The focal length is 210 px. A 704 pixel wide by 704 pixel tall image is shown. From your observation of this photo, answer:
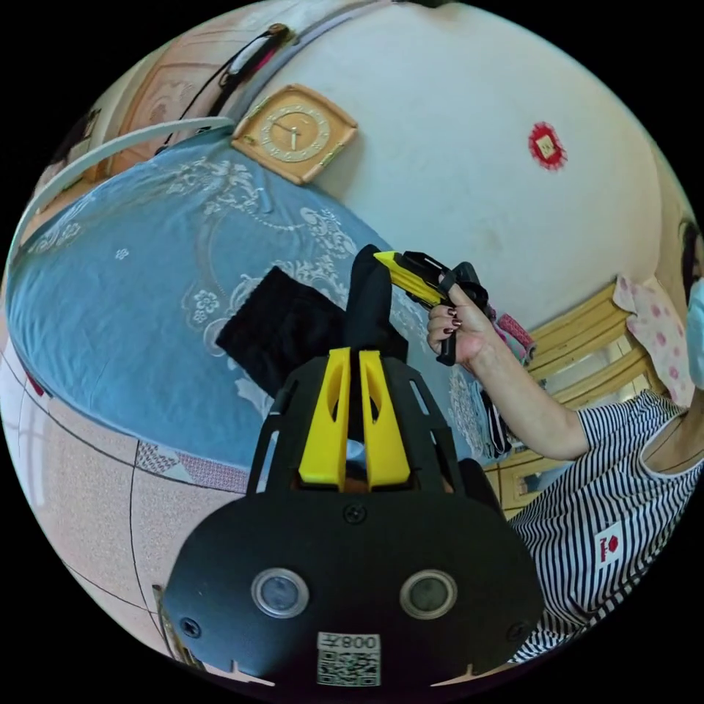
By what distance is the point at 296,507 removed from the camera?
0.158 ft

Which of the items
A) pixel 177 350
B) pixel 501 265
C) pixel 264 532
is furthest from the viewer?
pixel 501 265

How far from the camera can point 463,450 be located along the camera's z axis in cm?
69.3

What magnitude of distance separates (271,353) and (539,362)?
7.243 ft

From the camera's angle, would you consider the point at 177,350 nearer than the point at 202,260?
Yes

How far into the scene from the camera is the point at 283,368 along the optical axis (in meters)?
0.32

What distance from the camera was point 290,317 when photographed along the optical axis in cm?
35.2

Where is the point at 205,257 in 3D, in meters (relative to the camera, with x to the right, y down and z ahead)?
(-0.279, -0.192, 0.299)

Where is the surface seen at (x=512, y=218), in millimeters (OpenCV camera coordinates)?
(913, -813, 806)

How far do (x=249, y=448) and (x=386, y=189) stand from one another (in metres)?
1.13

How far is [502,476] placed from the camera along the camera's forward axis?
144.8 centimetres

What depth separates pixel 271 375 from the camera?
11.79 inches

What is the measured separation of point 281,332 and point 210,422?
0.591 feet

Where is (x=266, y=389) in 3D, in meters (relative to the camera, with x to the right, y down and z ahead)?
(-0.134, 0.044, 0.296)

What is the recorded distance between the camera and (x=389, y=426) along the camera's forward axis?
77mm

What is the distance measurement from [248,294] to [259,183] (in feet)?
1.62

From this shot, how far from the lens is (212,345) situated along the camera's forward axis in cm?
26.4

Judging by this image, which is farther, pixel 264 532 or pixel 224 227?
pixel 224 227

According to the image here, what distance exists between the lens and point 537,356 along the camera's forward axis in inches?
59.36

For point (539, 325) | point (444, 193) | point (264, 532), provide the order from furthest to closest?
point (539, 325), point (444, 193), point (264, 532)

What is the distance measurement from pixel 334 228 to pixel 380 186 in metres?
0.39

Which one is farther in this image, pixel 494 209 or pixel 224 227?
pixel 494 209

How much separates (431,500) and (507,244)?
1514 millimetres
